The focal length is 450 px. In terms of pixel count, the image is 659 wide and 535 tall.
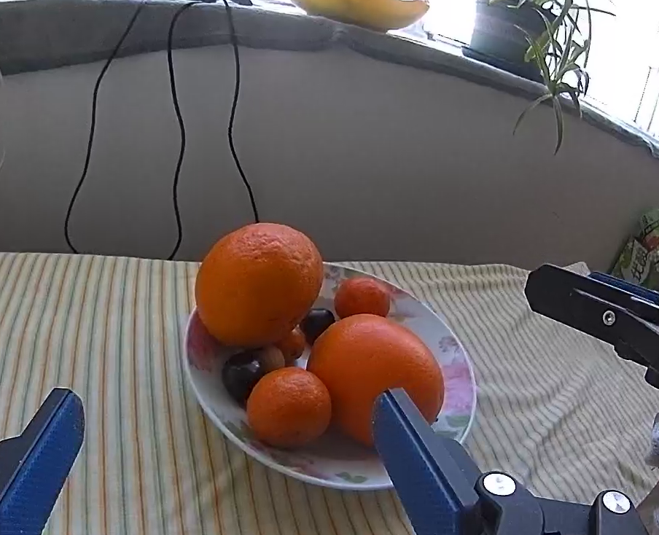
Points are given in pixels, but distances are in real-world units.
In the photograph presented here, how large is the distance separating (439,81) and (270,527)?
48.9 centimetres

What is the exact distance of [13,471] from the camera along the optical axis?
6.2cm

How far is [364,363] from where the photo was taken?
0.212 m

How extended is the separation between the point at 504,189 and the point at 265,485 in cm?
55.0

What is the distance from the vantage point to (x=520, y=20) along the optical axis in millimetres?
514

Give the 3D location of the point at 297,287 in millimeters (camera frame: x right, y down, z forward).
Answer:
(-16, 10, 227)

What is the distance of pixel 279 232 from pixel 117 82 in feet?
0.921

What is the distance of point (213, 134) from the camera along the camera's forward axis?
0.438m

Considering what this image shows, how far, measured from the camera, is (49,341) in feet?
0.771

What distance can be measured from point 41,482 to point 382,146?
0.506 metres

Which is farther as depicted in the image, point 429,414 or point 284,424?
point 429,414

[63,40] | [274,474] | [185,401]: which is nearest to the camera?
[274,474]

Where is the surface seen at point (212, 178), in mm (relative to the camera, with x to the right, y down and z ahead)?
(-125, -98, 468)

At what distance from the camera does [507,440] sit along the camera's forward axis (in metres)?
0.271

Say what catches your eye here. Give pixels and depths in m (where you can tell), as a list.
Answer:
- top orange (259, 283): 0.216 m
- flowered white plate (452, 372)

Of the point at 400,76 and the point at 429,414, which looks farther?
the point at 400,76

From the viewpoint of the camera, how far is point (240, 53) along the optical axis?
407 mm

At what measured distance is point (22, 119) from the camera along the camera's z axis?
362 mm
